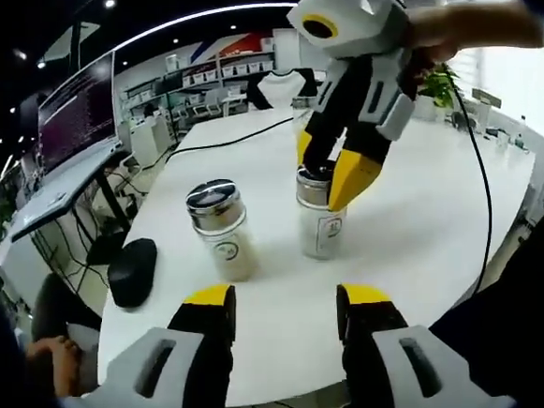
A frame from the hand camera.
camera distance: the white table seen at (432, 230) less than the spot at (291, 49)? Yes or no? Yes.
